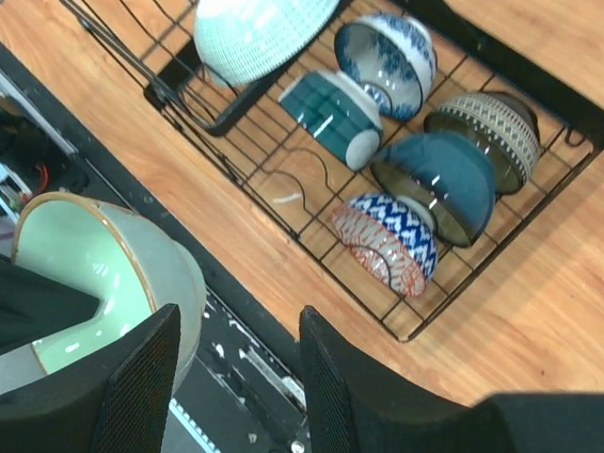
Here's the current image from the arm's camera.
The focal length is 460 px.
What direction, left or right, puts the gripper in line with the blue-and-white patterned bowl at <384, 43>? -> The blue-and-white patterned bowl at <384, 43>? right.
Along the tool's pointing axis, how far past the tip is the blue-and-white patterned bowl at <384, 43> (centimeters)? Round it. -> Around 37 cm forward.
